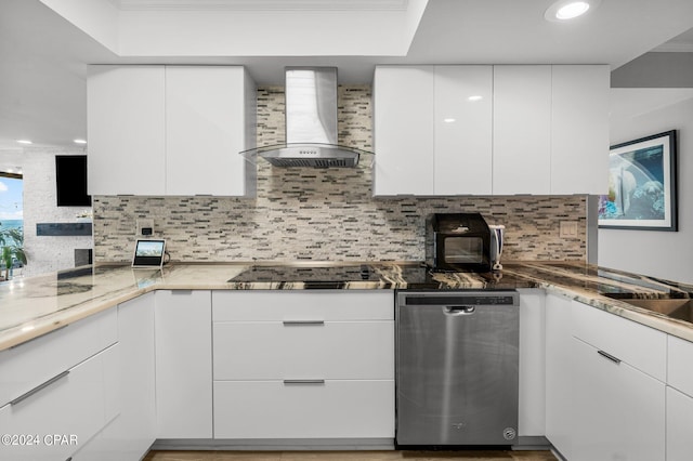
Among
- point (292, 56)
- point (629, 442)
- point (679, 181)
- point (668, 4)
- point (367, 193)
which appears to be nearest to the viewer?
point (629, 442)

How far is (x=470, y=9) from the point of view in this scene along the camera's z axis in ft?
5.49

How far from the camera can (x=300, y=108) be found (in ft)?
7.59

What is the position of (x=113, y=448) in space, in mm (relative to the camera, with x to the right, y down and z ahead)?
(-960, 898, 1564)

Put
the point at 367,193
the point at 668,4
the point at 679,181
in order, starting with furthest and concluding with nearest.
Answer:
1. the point at 679,181
2. the point at 367,193
3. the point at 668,4

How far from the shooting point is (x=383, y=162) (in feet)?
7.45

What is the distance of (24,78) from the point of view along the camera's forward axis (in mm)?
2697

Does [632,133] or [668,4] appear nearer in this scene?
[668,4]

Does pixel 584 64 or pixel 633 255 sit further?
pixel 633 255

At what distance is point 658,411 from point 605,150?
1.59m

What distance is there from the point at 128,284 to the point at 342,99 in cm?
172

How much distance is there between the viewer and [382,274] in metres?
2.16

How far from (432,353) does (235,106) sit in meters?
1.78

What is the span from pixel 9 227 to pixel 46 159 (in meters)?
1.52

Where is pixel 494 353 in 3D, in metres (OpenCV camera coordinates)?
(0.74, 0.61, 1.90)

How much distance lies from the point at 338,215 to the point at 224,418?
1.37 meters

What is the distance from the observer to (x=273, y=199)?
8.51 ft

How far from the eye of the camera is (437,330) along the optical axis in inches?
74.2

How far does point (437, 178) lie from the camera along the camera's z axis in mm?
2270

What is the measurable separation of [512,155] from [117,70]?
2402mm

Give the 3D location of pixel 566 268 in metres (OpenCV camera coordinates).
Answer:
(1.38, 0.24, 2.38)

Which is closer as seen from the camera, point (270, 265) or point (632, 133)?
point (270, 265)

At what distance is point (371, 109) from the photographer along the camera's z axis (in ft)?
8.44
